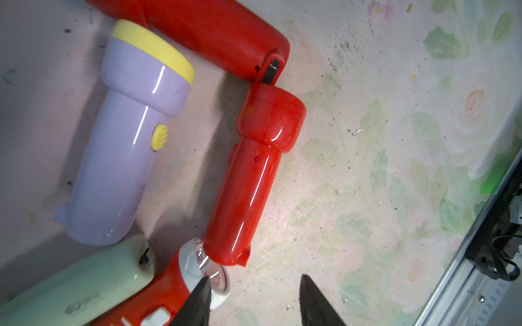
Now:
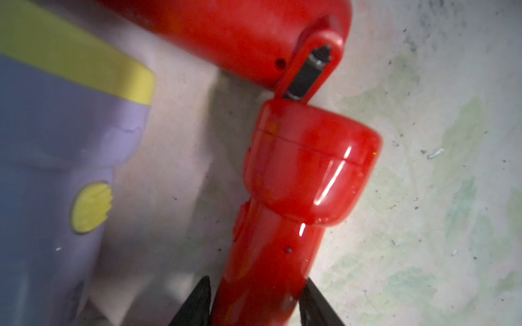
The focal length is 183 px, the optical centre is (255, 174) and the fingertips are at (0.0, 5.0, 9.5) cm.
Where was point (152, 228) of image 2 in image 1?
[180, 169]
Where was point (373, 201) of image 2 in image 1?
[320, 161]
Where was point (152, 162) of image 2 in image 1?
[183, 126]
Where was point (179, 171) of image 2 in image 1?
[198, 132]
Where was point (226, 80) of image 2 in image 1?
[228, 81]
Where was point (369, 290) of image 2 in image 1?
[323, 227]
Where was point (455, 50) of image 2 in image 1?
[359, 71]
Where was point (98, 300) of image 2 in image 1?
[140, 219]
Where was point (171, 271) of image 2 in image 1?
[189, 201]
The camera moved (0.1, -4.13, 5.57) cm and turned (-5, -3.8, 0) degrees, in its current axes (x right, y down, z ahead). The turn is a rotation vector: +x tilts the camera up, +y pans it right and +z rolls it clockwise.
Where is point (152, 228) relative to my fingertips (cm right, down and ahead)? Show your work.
Same point in image 1: (180, 169)
Lens distortion: small
Without the rotation = (180, 169) rotated by (5, 3.8, 0) degrees = (193, 153)
Disparity in y = 153 − 228 = -75 px
Pixels from centre = 153 − 174 = -21 px
Depth = (focal length × move down − pixels from centre × move ahead) / disparity = (183 × (-4.13) − (-21) × 5.57) / (-75) = (-755.79 − (-116.97)) / (-75) = -638.82 / (-75) = 8.5 cm
Right of the camera ≈ -4.8 cm
Down from the camera ≈ 2.3 cm
From the fingertips = (right, down, depth) − fingertips = (-4.8, 2.3, 8.5) − (0.0, 5.0, 9.5) = (-4.8, -2.7, -1.0) cm
Would the fingertips close on that exact spot? no
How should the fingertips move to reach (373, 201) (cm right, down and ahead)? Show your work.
Same point in image 1: (320, 161)
Lens distortion: small
Without the rotation = (320, 161) rotated by (5, 3.8, 0) degrees = (335, 144)
Disparity in y = 144 − 201 = -57 px
Pixels from centre = 144 − 174 = -30 px
Depth = (focal length × move down − pixels from centre × move ahead) / disparity = (183 × (-4.13) − (-30) × 5.57) / (-57) = (-755.79 − (-167.1)) / (-57) = -588.69 / (-57) = 10.3 cm
Right of the camera = (x − centre x) × depth / focal length = (373 − 255) × 10.3 / 183 = 6.6 cm
Down from the camera = (y − centre y) × depth / focal length = (201 − 174) × 10.3 / 183 = 1.5 cm
From the fingertips = (right, down, depth) − fingertips = (6.6, 1.5, 10.3) − (0.0, 5.0, 9.5) = (6.6, -3.5, 0.8) cm
Would the fingertips close on that exact spot? no
